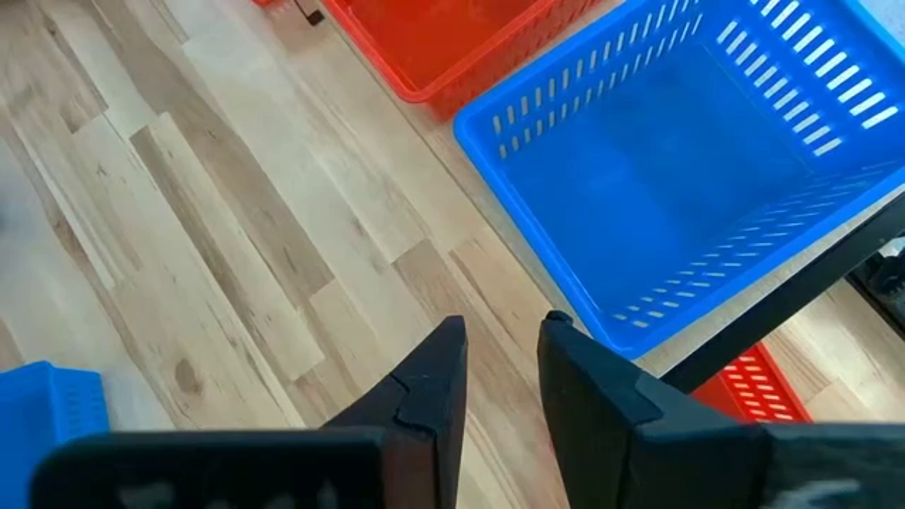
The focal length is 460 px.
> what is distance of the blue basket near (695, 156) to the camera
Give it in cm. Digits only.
22.1
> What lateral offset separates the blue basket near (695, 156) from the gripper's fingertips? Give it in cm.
10.3 to the right
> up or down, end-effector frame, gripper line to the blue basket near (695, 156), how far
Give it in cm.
2.4 up
